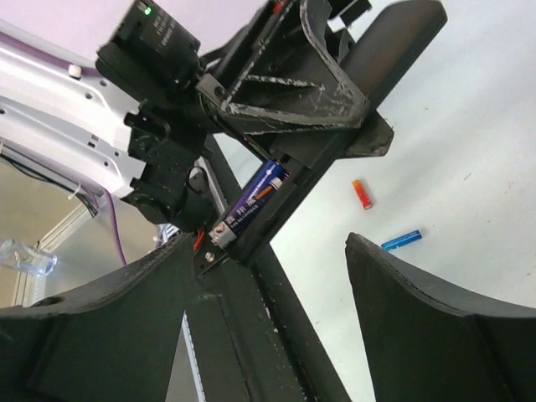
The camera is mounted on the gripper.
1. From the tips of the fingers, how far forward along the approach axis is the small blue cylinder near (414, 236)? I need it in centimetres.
Approximately 11.3 cm
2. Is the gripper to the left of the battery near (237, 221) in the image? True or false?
False
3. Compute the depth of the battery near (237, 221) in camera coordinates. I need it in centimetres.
Approximately 15.9 cm
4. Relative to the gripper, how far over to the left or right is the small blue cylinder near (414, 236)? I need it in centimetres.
Right 15.5 cm
